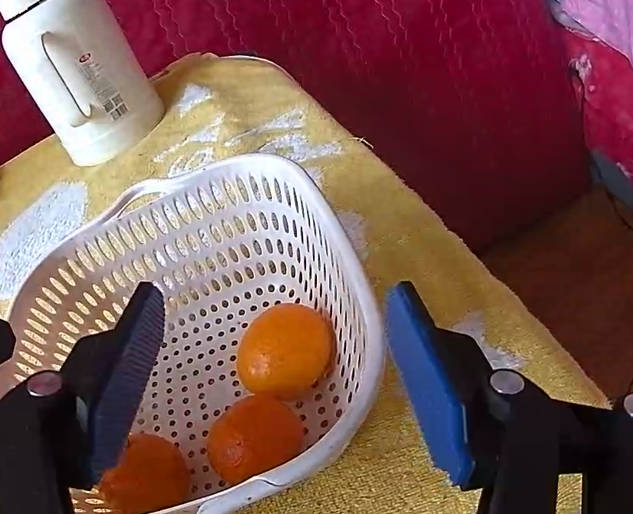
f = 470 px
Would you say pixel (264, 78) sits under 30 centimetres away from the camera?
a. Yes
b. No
b. No
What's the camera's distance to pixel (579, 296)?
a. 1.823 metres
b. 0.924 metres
b. 0.924 metres
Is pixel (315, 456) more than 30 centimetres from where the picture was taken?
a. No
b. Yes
a. No
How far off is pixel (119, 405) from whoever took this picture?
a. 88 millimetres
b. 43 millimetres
a. 88 millimetres
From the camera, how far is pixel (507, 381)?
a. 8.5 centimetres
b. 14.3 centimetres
a. 8.5 centimetres
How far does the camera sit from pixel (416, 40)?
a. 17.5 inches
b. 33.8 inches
b. 33.8 inches
